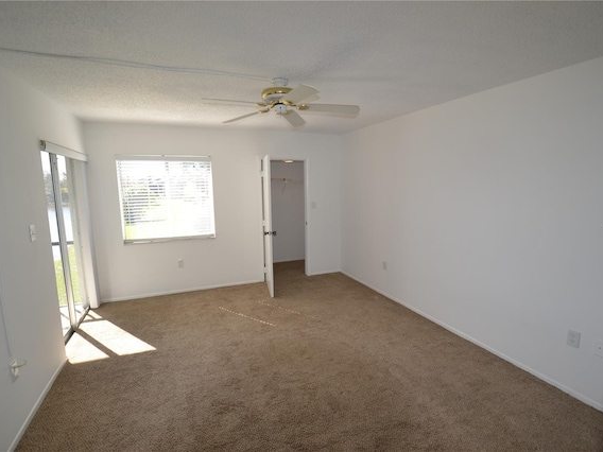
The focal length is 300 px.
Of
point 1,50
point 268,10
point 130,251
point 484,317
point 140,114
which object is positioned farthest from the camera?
point 130,251

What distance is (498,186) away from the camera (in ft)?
8.76

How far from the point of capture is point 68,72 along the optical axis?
85.7 inches

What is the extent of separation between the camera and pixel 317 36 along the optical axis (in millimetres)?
1677

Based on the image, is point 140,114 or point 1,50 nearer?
point 1,50

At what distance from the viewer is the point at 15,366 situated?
1.93m

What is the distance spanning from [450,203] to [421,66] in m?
1.53

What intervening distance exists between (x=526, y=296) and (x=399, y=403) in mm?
1397

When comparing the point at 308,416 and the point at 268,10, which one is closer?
the point at 268,10

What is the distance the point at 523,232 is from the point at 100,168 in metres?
4.80

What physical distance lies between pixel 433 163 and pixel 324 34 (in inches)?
84.6

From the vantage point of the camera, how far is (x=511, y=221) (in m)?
2.59

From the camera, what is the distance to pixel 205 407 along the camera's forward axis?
7.13 feet

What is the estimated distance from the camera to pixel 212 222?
15.1 ft

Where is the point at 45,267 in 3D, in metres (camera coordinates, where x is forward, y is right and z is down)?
(2.47, -2.08, 0.34)

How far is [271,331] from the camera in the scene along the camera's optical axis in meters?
3.28

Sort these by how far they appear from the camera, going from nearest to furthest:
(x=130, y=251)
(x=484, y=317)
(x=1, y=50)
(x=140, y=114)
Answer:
(x=1, y=50), (x=484, y=317), (x=140, y=114), (x=130, y=251)

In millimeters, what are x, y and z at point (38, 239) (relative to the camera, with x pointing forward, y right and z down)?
(2388, -2065, 106)

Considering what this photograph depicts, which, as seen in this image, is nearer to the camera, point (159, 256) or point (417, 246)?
point (417, 246)

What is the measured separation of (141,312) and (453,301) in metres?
3.71

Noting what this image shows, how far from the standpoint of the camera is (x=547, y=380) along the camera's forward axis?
2.38 metres

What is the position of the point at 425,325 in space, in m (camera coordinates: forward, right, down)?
(3.36, 1.38, 1.11)

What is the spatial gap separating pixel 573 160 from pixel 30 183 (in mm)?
4044
